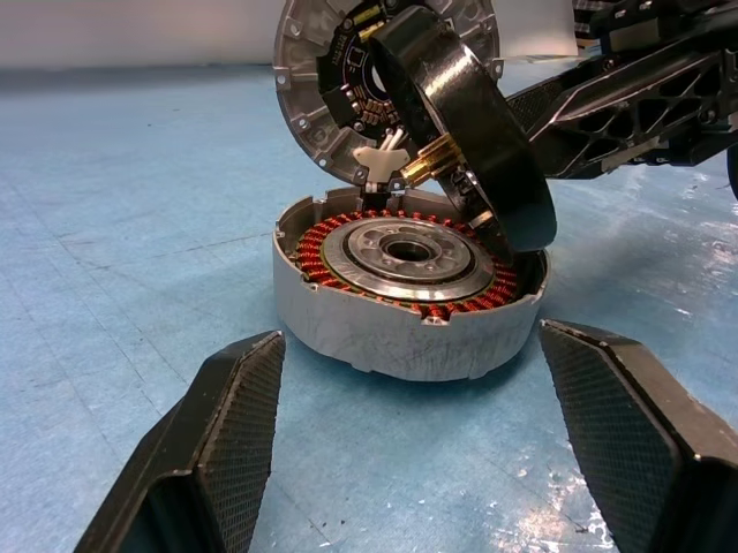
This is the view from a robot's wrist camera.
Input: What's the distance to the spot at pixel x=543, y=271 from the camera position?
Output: Approx. 0.141 metres
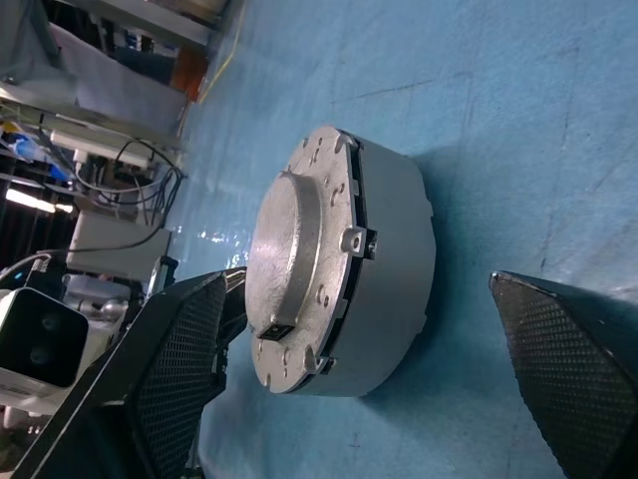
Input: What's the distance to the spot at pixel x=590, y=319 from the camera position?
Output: Approx. 0.070 metres
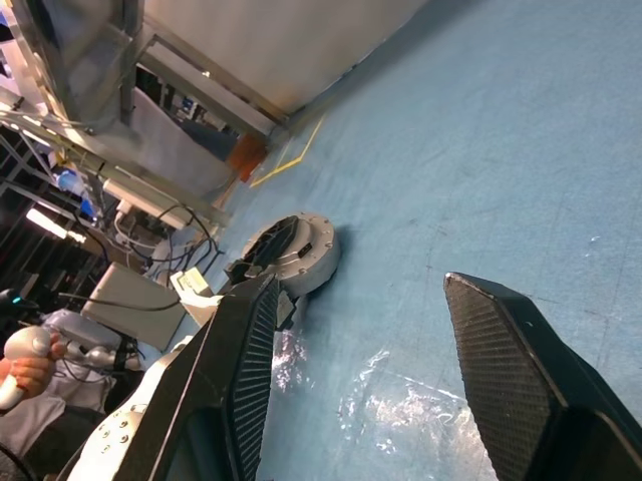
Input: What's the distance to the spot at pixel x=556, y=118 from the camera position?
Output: Approx. 0.232 metres
